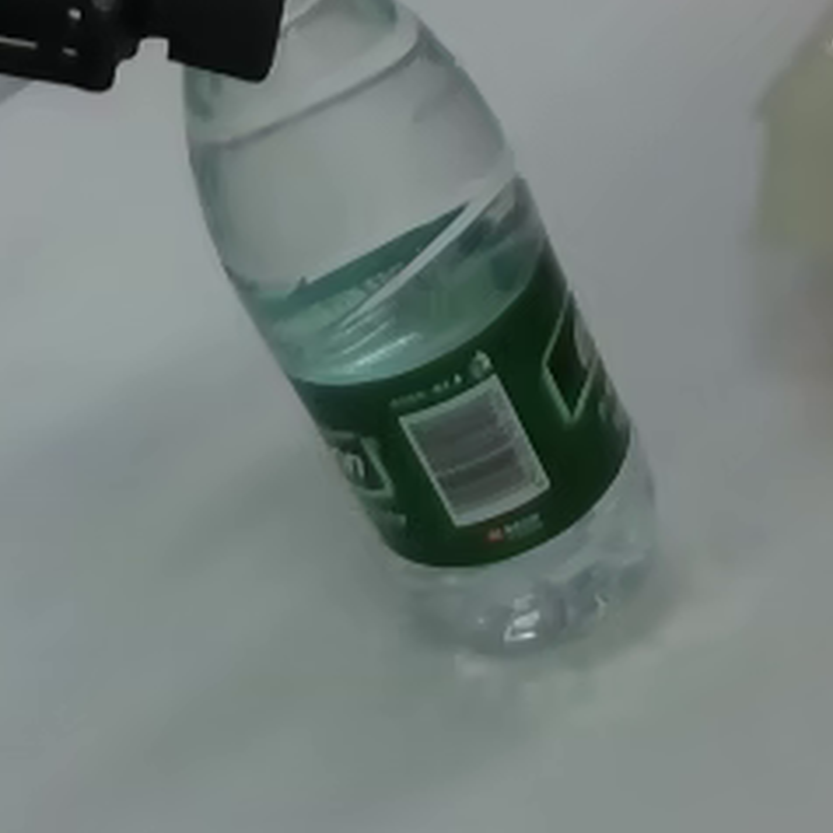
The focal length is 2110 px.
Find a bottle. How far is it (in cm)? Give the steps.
Position in the image: (376, 229)
Endpoints: (244, 300), (513, 165)
Apparent size = √((513 − 244)² + (300 − 165)²) = 301 px
Physical size ≈ 6.2 cm
Distance = focal length × physical size / apparent size = 2110 × 6.2 / 301 = 43.5 cm
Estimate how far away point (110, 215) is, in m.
0.791
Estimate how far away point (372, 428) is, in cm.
45.0
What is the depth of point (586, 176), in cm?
65.4
